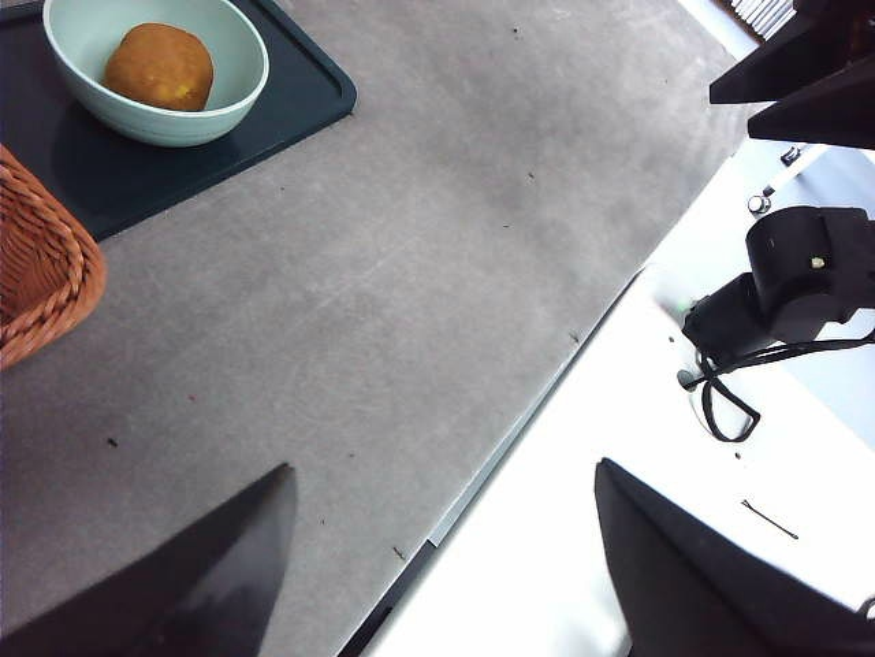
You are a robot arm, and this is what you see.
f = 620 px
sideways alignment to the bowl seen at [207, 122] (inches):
left: 5.4
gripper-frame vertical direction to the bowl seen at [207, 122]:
up
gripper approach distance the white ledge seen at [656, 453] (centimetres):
29.6
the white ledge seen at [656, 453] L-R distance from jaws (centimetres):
right: 15.4
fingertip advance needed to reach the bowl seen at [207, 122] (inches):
10.5
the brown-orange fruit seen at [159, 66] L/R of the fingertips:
left
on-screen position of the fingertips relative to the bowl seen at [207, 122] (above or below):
below
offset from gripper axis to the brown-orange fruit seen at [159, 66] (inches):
left: 6.7 / up: 3.4
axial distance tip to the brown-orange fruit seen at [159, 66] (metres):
0.290
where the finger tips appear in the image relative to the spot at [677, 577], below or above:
above
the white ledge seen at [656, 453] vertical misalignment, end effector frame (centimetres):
down: 17.7
